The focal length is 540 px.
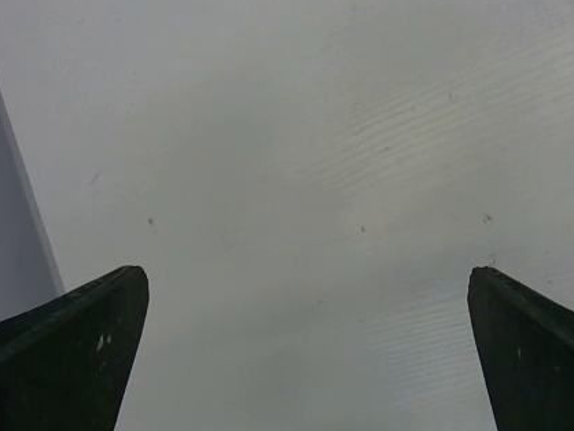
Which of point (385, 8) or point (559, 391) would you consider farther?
point (385, 8)

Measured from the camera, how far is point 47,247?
0.37 metres

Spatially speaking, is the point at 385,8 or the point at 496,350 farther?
the point at 385,8

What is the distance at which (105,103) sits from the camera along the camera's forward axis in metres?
0.33

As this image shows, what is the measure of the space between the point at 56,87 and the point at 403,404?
282mm

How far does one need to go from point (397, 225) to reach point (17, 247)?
0.27m

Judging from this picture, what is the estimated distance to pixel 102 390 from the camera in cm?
12.4

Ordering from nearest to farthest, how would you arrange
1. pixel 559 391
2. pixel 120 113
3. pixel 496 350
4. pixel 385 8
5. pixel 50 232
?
pixel 559 391, pixel 496 350, pixel 385 8, pixel 120 113, pixel 50 232

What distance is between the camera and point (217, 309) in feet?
1.02

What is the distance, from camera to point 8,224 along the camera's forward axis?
1.272ft

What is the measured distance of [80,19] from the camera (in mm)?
337

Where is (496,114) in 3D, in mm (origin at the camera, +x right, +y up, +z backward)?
(97, 47, -242)

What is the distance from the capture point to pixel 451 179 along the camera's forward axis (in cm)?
25.3

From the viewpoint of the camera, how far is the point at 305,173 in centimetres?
28.4

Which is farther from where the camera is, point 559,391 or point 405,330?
point 405,330

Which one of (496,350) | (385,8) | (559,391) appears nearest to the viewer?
(559,391)

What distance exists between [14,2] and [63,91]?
0.07 m

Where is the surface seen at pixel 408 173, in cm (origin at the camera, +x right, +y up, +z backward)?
(6.0, 2.1, -26.1)

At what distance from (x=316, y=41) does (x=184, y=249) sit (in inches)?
5.45

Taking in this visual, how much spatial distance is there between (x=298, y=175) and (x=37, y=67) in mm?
193

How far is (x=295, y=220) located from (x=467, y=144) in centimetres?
9.6

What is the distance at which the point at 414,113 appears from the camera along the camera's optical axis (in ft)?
0.85

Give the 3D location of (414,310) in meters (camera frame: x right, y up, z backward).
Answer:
(0.064, -0.048, -0.265)
